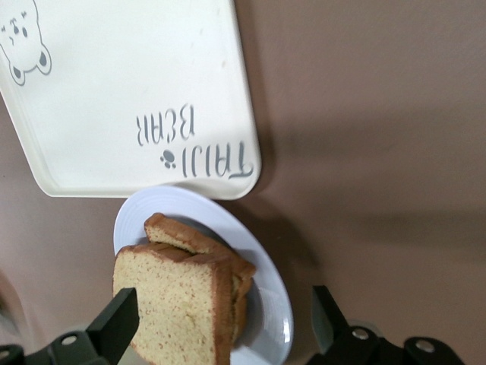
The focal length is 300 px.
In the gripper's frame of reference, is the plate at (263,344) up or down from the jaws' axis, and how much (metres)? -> Down 0.100 metres
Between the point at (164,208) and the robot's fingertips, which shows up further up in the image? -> The point at (164,208)
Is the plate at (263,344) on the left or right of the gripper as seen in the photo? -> Right
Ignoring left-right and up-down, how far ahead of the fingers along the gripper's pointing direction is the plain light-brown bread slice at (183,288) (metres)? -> 0.075 metres
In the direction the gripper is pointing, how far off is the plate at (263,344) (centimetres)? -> 9.4 centimetres
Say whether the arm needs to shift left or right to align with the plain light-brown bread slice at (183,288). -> Left
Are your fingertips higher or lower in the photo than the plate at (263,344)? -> Higher
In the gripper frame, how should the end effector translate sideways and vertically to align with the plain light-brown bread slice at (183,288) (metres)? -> Left 0.039 metres, down 0.036 metres
